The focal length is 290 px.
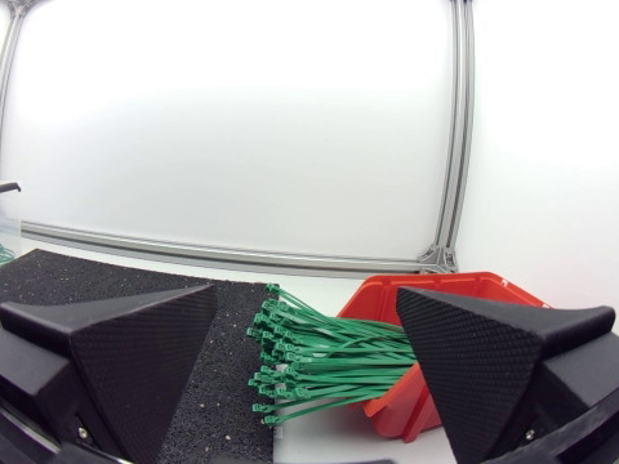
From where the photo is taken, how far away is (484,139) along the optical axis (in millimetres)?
510

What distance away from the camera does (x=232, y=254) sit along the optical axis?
1.961ft

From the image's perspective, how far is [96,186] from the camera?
1.879 ft

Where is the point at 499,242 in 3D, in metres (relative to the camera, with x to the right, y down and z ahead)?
(0.352, 0.025, 0.463)

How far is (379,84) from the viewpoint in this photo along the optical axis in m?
0.561

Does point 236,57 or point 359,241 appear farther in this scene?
point 359,241

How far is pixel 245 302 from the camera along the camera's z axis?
17.76 inches

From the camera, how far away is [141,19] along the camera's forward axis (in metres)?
0.470

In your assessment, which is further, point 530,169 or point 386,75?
point 386,75

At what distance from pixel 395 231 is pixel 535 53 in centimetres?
48.9

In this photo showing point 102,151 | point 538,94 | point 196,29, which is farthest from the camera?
point 102,151

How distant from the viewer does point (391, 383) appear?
0.219 m

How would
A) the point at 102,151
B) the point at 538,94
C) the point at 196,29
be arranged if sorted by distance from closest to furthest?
the point at 538,94
the point at 196,29
the point at 102,151

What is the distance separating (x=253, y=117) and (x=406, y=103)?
0.334 meters

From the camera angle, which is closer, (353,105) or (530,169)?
(530,169)

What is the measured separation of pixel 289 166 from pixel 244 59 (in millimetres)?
254

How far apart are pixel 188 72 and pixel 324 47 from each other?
29.7 centimetres

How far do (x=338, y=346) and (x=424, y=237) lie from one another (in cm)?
48.3

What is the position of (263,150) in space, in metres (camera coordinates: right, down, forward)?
(-0.095, -0.169, 0.585)

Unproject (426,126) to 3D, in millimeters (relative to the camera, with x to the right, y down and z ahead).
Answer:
(263, -234, 592)

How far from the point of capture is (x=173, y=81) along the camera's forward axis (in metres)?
0.527

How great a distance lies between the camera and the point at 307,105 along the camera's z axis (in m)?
0.565

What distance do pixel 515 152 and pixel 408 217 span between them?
289 millimetres
